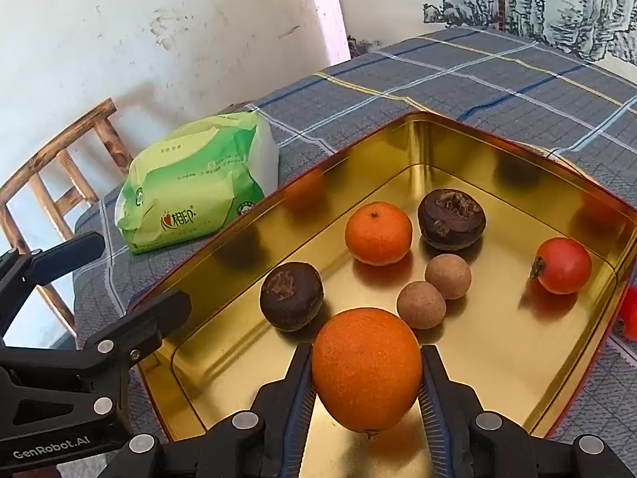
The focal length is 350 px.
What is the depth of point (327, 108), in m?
0.365
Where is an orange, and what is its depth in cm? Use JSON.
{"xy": [368, 371], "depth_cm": 9.7}
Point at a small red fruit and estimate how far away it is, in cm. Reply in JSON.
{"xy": [561, 268], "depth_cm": 16.4}
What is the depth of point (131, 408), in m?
0.166
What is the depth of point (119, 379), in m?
0.096
